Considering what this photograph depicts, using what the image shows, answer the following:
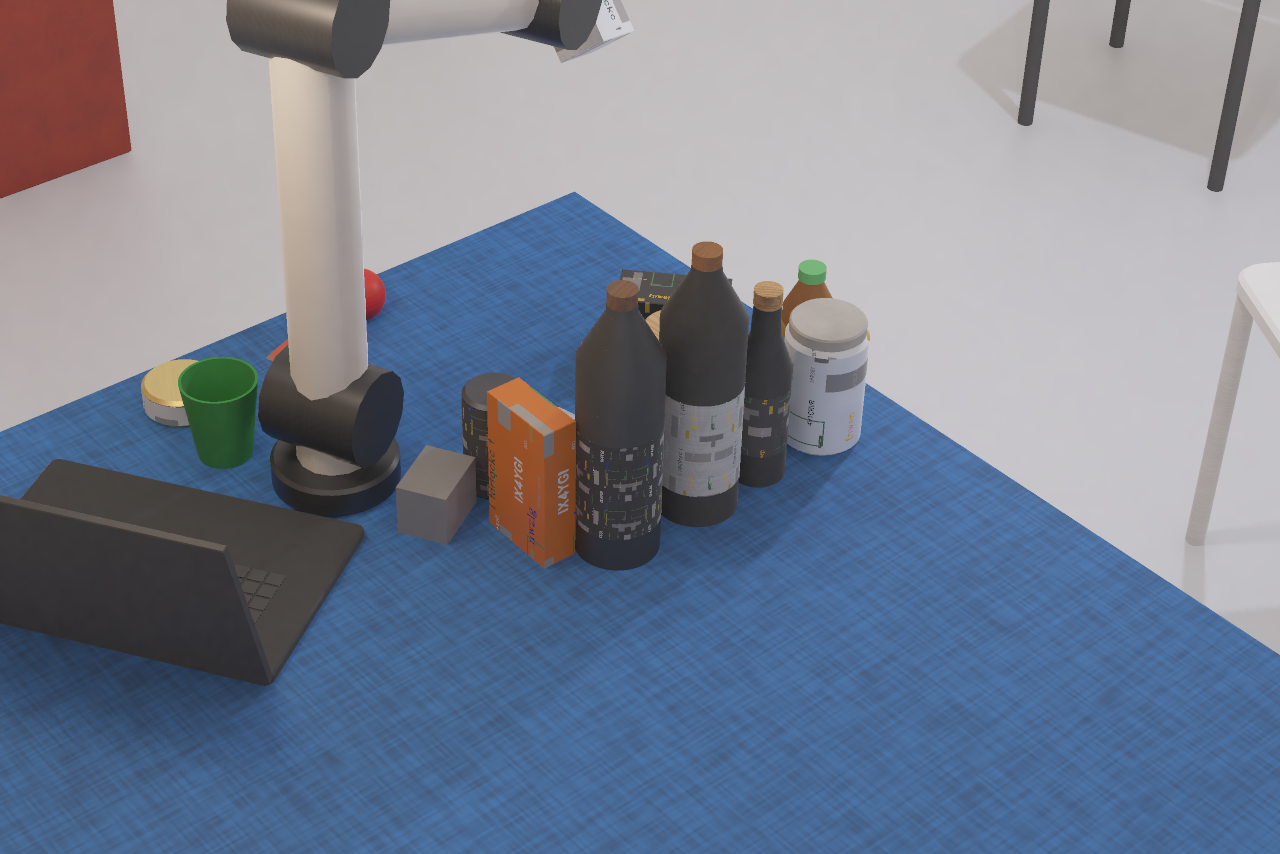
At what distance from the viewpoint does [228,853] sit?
205.3cm

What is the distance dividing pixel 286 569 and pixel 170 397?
0.294 m

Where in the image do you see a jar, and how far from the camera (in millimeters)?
(826, 375), 2450 millimeters

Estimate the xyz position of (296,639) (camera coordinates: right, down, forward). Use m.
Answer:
(-0.330, 0.204, 2.260)

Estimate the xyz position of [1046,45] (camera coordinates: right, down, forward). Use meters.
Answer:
(0.794, -0.745, 4.597)

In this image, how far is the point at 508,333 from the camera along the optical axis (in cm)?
269.0

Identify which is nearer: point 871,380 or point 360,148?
point 871,380

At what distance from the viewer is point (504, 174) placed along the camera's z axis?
13.668 ft

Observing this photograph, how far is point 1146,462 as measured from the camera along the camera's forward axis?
3547mm

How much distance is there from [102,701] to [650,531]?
557 millimetres

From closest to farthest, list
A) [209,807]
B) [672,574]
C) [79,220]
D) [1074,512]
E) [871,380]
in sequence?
[209,807] < [672,574] < [1074,512] < [871,380] < [79,220]

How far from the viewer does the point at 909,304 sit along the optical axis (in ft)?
12.695

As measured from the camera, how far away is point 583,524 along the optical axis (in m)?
2.349

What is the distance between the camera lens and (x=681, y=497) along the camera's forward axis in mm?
2402

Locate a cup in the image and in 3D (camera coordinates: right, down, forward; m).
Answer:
[221,409], at (-0.430, -0.018, 2.420)

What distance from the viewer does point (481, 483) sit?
2434mm

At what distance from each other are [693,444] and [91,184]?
206.9 cm

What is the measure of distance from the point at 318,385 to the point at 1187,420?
5.685ft

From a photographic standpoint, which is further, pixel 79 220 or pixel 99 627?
pixel 79 220
